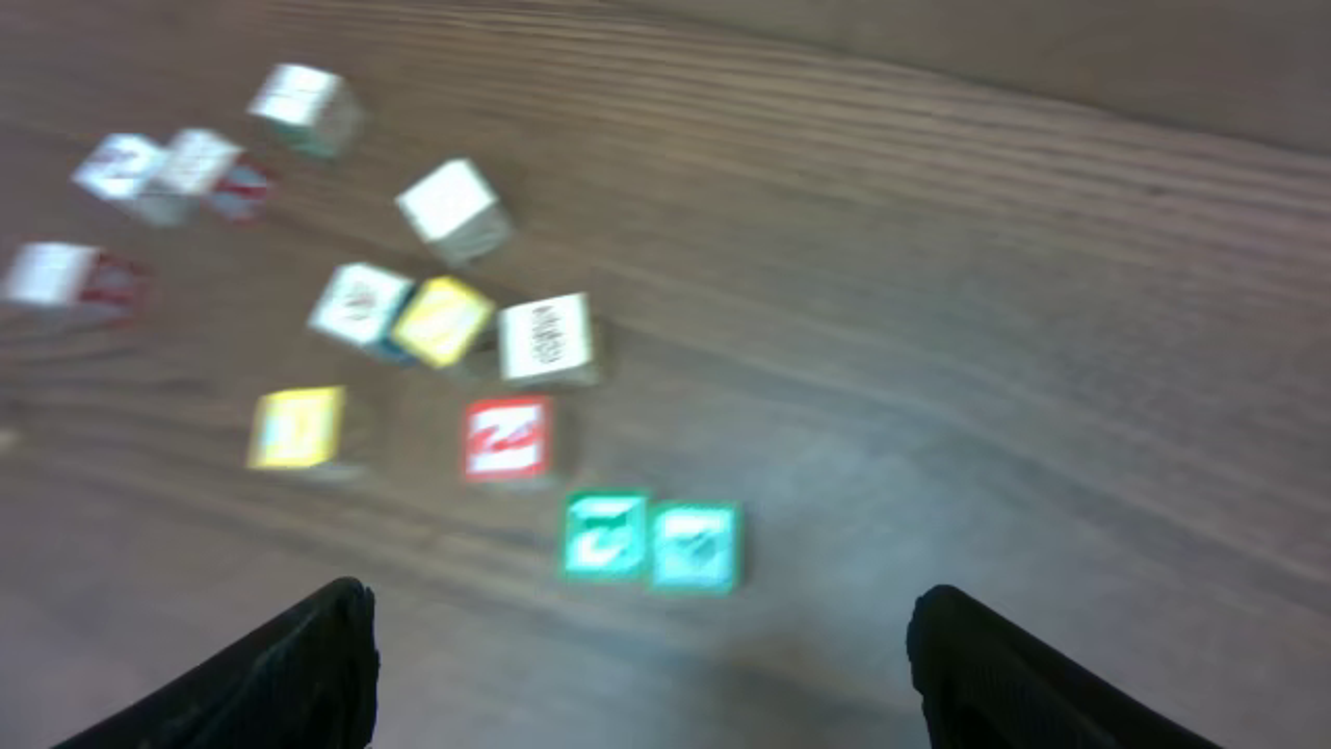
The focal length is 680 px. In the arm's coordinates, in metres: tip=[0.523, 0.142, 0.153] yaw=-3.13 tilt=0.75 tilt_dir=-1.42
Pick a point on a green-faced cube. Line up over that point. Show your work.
Green-faced cube: pixel (695, 529)
Spot straight below the gripper: (717, 602)
Error right in the picture ≈ -0.006 m
Error up in the picture ≈ 0.024 m
Picture right, in the arm's axes = (cos(yaw), sin(yaw)) = (cos(-3.13), sin(-3.13)) = (-1.000, -0.012)
Picture up, in the arm's axes = (-sin(yaw), cos(yaw)) = (0.012, -1.000)
Move = error right × picture right + error up × picture up = -0.006 × (-1.000, -0.012) + 0.024 × (0.012, -1.000) = (0.006, -0.024) m
Target = tip + move = (0.523, 0.142) + (0.006, -0.024) = (0.529, 0.118) m
Distance to move = √(0.006² + (-0.024)²) = 0.025 m
Lined up before the move (within 0.02 m)? 0.025 ≥ 0.02, so no
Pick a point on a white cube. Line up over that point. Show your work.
White cube: pixel (547, 331)
Spot straight below the gripper: (717, 602)
Error right in the picture ≈ -0.062 m
Error up in the picture ≈ 0.099 m
Picture right, in the arm's axes = (cos(yaw), sin(yaw)) = (cos(-3.13), sin(-3.13)) = (-1.000, -0.012)
Picture up, in the arm's axes = (-sin(yaw), cos(yaw)) = (0.012, -1.000)
Move = error right × picture right + error up × picture up = -0.062 × (-1.000, -0.012) + 0.099 × (0.012, -1.000) = (0.063, -0.098) m
Target = tip + move = (0.523, 0.142) + (0.063, -0.098) = (0.586, 0.044) m
Distance to move = √(0.063² + (-0.098)²) = 0.117 m
Lined up before the move (within 0.02 m)? 0.117 ≥ 0.02, so no
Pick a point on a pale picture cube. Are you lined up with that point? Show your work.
Pale picture cube: pixel (450, 207)
Spot straight below the gripper: (717, 602)
Error right in the picture ≈ -0.109 m
Error up in the picture ≈ 0.158 m
Picture right, in the arm's axes = (cos(yaw), sin(yaw)) = (cos(-3.13), sin(-3.13)) = (-1.000, -0.012)
Picture up, in the arm's axes = (-sin(yaw), cos(yaw)) = (0.012, -1.000)
Move = error right × picture right + error up × picture up = -0.109 × (-1.000, -0.012) + 0.158 × (0.012, -1.000) = (0.111, -0.157) m
Target = tip + move = (0.523, 0.142) + (0.111, -0.157) = (0.634, -0.015) m
Distance to move = √(0.111² + (-0.157)²) = 0.192 m
Lined up (within 0.02 m)? 0.192 ≥ 0.02, so no
